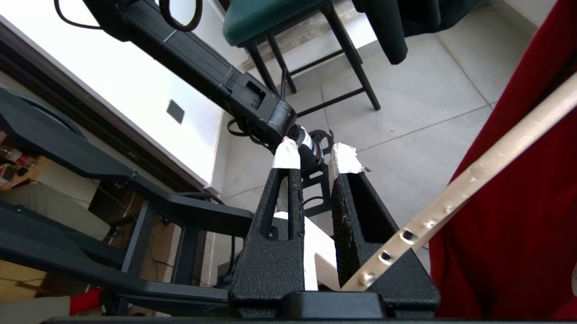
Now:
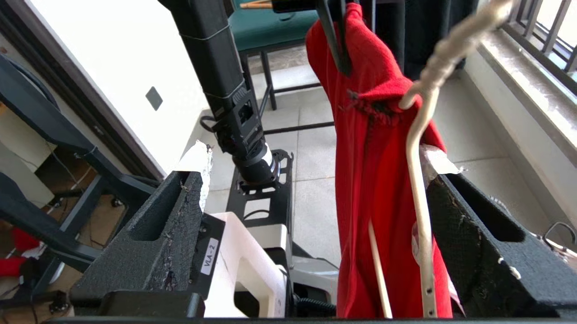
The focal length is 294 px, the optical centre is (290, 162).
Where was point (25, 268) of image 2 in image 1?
[104, 297]
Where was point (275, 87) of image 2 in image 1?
[290, 69]
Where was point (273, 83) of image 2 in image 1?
[287, 66]
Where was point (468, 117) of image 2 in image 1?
[509, 45]
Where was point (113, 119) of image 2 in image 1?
[143, 141]
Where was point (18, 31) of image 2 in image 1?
[37, 80]
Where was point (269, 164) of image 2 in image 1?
[311, 148]
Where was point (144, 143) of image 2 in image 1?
[178, 158]
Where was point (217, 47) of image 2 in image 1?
moved
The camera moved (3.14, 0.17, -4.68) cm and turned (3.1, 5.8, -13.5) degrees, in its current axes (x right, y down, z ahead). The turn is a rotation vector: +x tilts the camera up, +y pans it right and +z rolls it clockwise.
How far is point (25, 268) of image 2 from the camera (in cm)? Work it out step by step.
In image 1: (104, 297)
Lens distortion: small
Without the rotation = (104, 297) rotated by (-3.1, -5.8, 13.5) degrees = (22, 272)
Shift in y = 272 - 268 = 4 px, too small to triangulate
Estimated depth: about 108.8 cm
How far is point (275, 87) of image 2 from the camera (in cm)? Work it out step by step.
In image 1: (290, 69)
Lens distortion: small
Without the rotation = (290, 69) rotated by (-3.1, -5.8, 13.5) degrees = (280, 85)
Shift in x = 280 - 275 = 5 px, too small to triangulate
Estimated depth: about 163.2 cm
